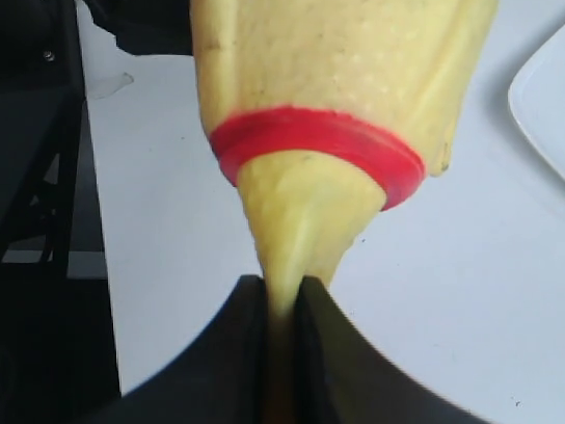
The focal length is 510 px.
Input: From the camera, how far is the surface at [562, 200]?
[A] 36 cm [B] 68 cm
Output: A
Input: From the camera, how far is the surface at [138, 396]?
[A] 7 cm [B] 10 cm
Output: A
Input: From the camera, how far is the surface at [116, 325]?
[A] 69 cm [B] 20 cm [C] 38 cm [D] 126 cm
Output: C
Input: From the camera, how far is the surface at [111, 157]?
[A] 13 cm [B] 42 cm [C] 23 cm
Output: B
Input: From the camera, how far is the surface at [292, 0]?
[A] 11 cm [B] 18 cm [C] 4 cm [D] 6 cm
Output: A
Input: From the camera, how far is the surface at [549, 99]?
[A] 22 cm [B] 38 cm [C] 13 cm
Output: B
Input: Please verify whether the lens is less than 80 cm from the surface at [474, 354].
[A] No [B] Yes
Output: B
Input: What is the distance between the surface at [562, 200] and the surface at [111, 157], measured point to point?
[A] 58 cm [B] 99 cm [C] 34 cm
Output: C
